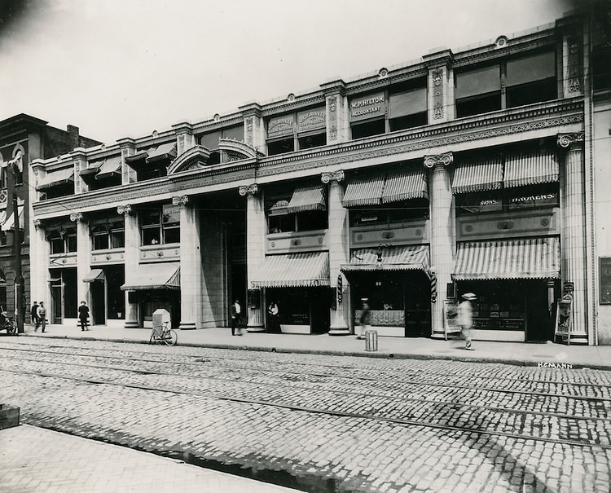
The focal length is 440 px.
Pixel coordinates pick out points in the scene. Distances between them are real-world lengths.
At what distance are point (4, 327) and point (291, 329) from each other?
1725cm

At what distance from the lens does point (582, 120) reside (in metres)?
15.7

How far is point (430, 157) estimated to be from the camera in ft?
59.9

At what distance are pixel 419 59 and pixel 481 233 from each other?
784 centimetres

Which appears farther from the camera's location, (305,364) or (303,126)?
(303,126)

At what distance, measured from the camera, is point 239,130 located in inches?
949

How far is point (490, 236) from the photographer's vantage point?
58.0 ft

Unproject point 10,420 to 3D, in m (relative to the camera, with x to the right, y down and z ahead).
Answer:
(-4.96, 2.92, 7.36)

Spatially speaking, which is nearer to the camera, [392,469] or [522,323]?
[392,469]

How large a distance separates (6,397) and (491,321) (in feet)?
53.1

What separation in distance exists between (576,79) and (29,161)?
34487 mm

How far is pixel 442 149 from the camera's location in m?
18.1

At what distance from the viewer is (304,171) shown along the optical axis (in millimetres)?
21219

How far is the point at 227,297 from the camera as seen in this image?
2691cm

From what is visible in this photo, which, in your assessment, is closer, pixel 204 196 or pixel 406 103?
pixel 406 103

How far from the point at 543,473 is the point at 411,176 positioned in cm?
1486

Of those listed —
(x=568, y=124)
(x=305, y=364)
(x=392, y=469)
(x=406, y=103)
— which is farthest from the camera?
(x=406, y=103)

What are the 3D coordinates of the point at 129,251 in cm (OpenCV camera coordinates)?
(-1094, 30, 2720)

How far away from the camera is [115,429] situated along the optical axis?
7438 mm

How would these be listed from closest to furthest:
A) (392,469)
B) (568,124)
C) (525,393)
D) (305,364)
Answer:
(392,469)
(525,393)
(305,364)
(568,124)

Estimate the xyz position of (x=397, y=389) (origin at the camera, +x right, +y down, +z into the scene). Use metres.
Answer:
(2.01, 3.14, 9.55)

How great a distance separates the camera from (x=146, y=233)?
2759 cm

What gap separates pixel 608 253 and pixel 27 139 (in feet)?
120
